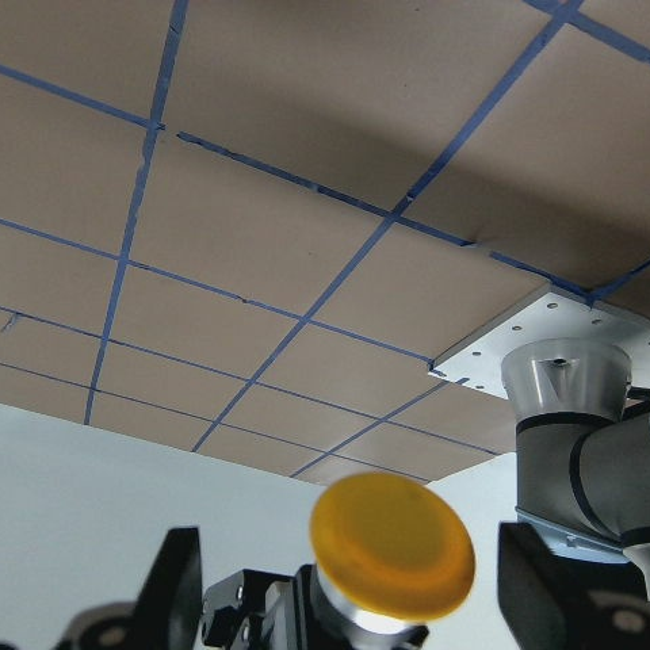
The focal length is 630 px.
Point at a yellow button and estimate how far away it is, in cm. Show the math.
Pixel: (393, 547)
Edges: (311, 524), (473, 568)
Span in the image = √((473 - 311)² + (568 - 524)²) = 168 px
Actual span ≈ 5.8 cm
Depth = focal length · actual span / span in the image = 630 · 5.8 / 168 = 21.8 cm
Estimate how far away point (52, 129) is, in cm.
57.6
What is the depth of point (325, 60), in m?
0.466
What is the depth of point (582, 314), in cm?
66.9
